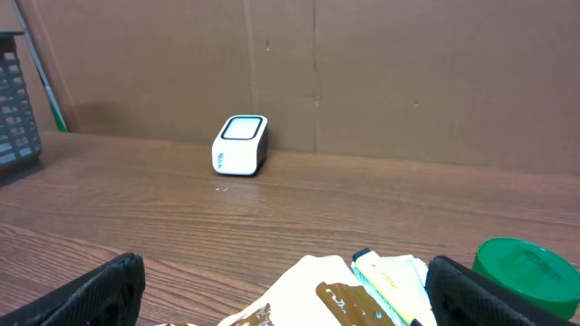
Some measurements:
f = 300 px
Question: Need the left-right offset of the yellow highlighter wrt the fingertips.
A. 9.3cm to the left
B. 9.3cm to the right
Answer: B

Question: 6.1cm forward along the gripper axis — would that still leave it short of the yellow highlighter?
A. No
B. Yes
Answer: B

Question: The yellow highlighter: how far above or below the gripper axis, as the wrist camera sees it?
A. 14.9cm down
B. 14.9cm up
Answer: A

